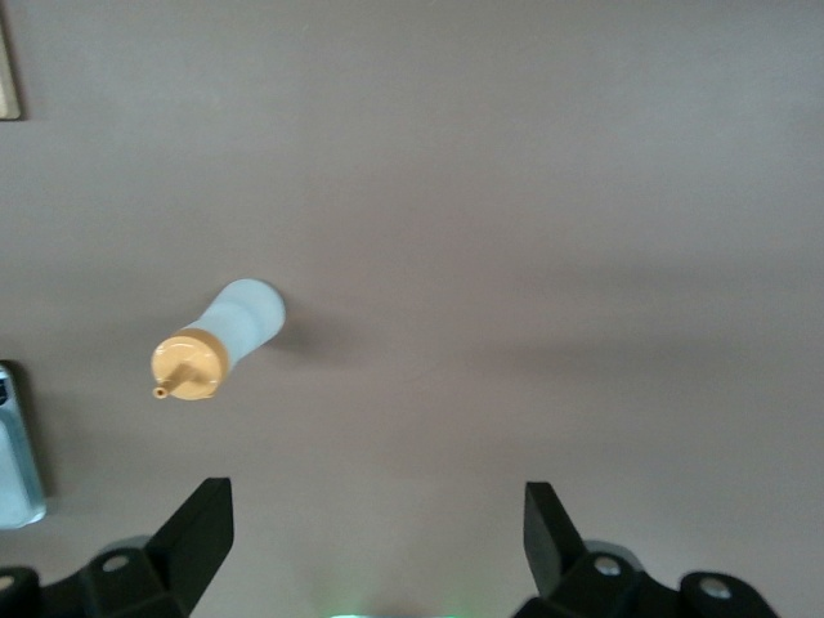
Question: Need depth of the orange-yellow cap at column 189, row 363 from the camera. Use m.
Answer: I'd estimate 0.373 m.

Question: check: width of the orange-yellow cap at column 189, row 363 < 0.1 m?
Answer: yep

